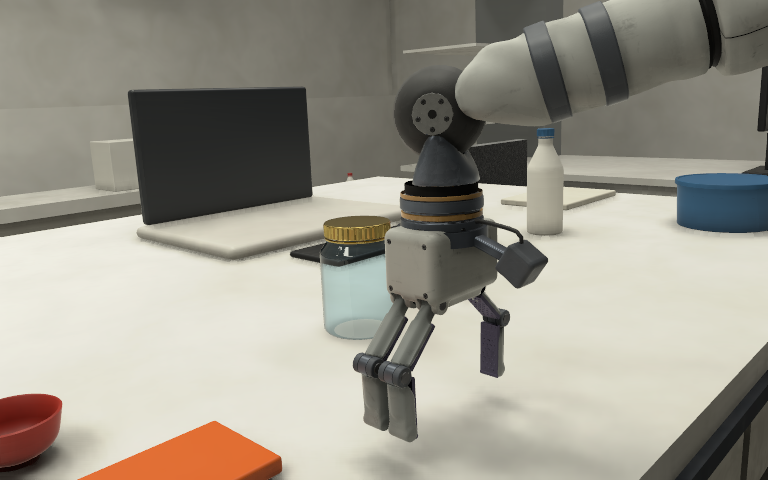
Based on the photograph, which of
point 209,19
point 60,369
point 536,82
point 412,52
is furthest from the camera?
point 209,19

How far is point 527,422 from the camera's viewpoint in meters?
0.54

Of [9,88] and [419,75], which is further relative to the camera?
[9,88]

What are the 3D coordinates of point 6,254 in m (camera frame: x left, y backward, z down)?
(0.737, -1.277, 0.028)

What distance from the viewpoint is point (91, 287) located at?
1.01 m

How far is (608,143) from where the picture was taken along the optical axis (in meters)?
5.34

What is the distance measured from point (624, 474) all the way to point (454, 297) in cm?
17.2

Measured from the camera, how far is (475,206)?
47.7 cm

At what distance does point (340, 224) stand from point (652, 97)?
16.096ft

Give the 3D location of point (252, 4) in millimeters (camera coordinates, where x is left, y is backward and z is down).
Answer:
(1102, -5479, -1973)

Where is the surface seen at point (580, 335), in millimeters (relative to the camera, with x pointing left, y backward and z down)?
(-219, -728, 106)

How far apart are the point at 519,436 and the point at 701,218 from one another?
0.88 m

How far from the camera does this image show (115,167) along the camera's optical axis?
10.377 feet

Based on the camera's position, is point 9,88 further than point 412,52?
Yes

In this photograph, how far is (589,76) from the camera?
0.43m

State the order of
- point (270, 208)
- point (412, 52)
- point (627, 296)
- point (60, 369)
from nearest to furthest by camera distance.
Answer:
point (60, 369), point (627, 296), point (270, 208), point (412, 52)

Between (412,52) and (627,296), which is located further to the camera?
(412,52)

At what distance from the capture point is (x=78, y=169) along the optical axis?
13.282 feet

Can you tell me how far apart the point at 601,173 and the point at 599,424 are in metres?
2.76

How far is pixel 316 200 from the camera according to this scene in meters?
1.64

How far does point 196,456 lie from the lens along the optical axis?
0.48 meters

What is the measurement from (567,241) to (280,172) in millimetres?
742

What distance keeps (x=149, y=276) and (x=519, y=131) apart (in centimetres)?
331.8
